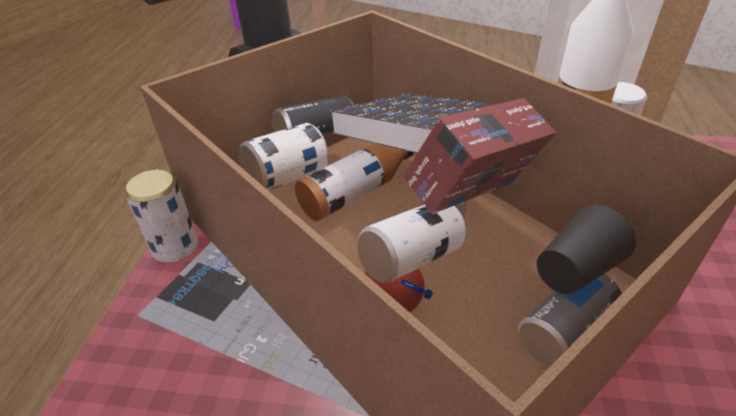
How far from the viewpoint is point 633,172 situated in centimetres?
60.3

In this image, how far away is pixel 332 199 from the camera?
29.35 inches

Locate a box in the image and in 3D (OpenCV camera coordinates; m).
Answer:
(476, 153), at (0.112, -0.056, 0.513)

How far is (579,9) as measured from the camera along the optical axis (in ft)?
5.765

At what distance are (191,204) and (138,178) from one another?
0.298 ft

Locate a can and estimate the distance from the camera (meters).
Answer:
(409,242), 0.539 meters

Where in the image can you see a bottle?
(348,180)

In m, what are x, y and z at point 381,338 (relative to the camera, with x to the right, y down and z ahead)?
(0.011, 0.109, 0.416)

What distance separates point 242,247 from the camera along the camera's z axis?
24.75 inches

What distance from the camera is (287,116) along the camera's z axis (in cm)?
75.8

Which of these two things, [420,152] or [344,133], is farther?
[344,133]

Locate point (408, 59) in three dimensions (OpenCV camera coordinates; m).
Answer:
(0.066, -0.244, 0.827)

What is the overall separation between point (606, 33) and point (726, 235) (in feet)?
1.141

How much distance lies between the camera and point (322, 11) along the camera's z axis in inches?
106.57

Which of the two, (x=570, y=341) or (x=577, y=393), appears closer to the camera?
(x=577, y=393)

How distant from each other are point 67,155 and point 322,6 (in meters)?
1.463

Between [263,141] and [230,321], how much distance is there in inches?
9.56

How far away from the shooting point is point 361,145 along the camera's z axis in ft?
3.058

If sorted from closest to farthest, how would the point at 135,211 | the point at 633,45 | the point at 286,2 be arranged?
the point at 135,211, the point at 286,2, the point at 633,45

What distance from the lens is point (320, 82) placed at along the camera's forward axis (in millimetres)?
845
